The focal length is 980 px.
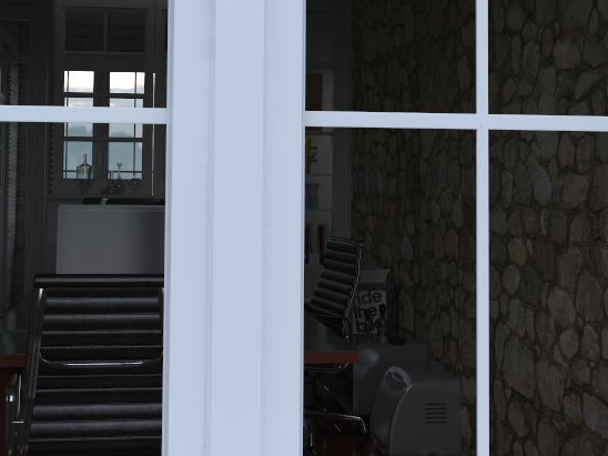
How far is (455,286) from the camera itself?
493cm

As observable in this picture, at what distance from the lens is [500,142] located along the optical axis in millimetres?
4303

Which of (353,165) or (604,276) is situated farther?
(353,165)

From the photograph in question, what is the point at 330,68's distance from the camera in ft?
23.2

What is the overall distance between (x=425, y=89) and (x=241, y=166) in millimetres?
4108

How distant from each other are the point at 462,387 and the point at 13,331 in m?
2.18

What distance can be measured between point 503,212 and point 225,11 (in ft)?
10.1

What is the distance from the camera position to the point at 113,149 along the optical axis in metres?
7.20

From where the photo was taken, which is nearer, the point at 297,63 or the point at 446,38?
the point at 297,63

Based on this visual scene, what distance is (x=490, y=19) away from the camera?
438 centimetres

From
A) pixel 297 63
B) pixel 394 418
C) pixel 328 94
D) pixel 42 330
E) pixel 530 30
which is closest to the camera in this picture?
pixel 297 63

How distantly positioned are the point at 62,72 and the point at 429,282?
11.0 ft

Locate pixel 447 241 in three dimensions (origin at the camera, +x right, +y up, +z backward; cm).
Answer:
(72, -6, -503)

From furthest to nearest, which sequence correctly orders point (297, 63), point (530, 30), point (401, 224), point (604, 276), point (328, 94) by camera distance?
point (328, 94) > point (401, 224) > point (530, 30) > point (604, 276) > point (297, 63)

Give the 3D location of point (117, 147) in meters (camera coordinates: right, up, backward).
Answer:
(-1.39, 0.60, -7.20)

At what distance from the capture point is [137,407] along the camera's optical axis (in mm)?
3172

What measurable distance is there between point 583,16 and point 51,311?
2097 millimetres

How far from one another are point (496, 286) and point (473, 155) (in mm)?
650

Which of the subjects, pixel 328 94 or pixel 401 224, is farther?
pixel 328 94

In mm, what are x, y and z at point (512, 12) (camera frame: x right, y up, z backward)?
(878, 909, -4139)

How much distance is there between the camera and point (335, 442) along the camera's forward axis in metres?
5.12

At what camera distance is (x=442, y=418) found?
15.9ft

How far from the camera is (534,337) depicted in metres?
4.00
